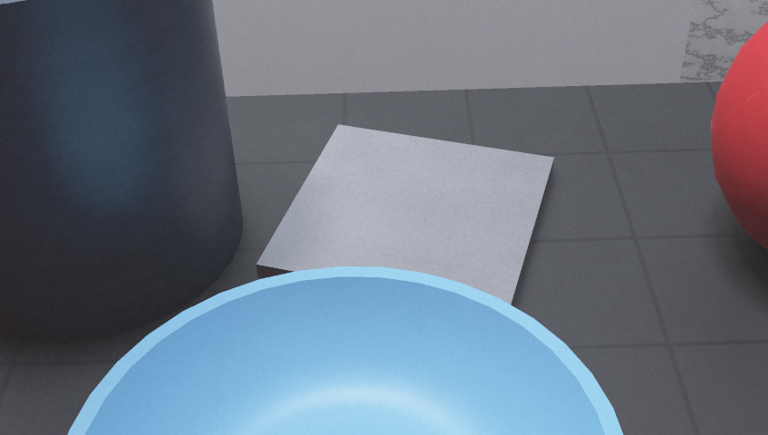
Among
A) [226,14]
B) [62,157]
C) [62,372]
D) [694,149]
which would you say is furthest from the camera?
[226,14]

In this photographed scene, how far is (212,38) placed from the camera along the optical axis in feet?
0.692

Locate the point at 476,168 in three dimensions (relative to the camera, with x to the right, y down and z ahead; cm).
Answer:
(2.3, -1.2, 25.7)

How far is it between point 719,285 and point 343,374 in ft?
0.285

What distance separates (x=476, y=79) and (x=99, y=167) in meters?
0.472

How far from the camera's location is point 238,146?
10.76 inches

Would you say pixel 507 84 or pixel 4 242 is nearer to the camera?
pixel 4 242

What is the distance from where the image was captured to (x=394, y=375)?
0.201 m

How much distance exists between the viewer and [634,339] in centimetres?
21.6

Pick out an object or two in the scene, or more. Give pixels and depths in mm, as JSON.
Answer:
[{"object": "tile", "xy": [414, 210], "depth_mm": 245}]

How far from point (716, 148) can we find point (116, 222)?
12.5 centimetres

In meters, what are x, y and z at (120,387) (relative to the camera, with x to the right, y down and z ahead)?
(-0.046, 0.030, 0.183)

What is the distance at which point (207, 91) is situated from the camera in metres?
0.210

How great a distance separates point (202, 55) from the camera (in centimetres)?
20.5

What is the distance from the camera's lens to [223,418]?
0.637 feet

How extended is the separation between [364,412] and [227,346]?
0.095ft

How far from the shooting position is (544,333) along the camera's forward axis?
0.623 feet

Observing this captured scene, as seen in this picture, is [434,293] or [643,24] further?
[643,24]
